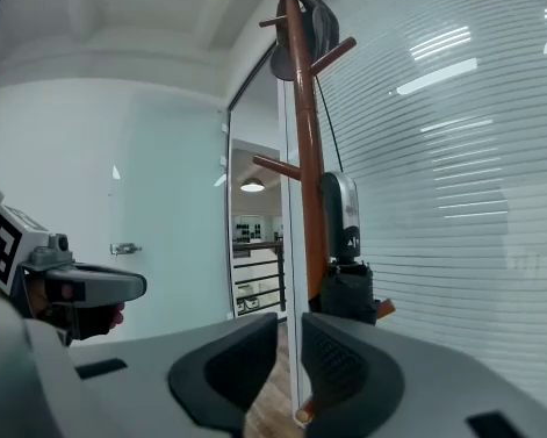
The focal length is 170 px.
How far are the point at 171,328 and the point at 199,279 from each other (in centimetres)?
45.0

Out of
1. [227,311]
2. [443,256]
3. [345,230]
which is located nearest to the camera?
[345,230]

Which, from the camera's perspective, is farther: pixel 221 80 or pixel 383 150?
pixel 221 80

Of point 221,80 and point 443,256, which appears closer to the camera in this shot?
point 443,256

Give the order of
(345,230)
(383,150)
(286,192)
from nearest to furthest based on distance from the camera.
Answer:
(345,230) < (383,150) < (286,192)

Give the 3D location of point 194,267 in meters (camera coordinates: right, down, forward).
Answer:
(-0.620, 0.373, 1.284)

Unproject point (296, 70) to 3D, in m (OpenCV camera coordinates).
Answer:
(0.033, -0.238, 0.234)

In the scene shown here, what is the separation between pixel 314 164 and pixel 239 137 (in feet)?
6.047

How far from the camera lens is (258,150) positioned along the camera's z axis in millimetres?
2086

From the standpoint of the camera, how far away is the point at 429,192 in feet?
0.981

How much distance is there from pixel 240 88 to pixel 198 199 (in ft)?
3.243

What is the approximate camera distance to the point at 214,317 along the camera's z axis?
132.0 cm

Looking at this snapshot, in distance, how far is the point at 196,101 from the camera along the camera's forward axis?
4.638ft

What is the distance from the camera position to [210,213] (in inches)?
55.32

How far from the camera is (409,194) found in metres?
0.340

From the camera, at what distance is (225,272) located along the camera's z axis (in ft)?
4.690

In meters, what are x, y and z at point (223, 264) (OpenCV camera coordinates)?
(-0.424, 0.377, 1.426)

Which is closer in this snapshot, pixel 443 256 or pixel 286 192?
pixel 443 256

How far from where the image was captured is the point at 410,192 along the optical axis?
33.7cm

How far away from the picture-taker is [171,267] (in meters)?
1.186

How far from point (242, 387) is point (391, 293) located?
441 mm

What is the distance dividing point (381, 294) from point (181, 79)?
84.77 inches

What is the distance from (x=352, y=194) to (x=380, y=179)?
0.314 metres
